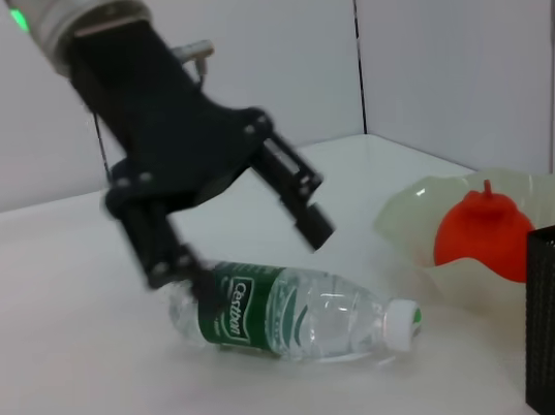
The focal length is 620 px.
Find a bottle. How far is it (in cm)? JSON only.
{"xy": [295, 315], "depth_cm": 41.5}
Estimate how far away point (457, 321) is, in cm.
46.8
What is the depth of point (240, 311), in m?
0.424
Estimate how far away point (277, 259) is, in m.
0.600
